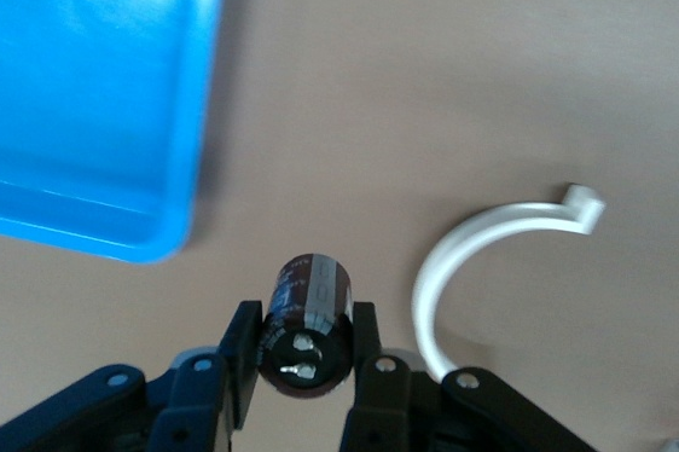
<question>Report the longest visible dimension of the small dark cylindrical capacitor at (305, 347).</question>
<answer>The estimate for the length of the small dark cylindrical capacitor at (305, 347) is 4.9cm.</answer>
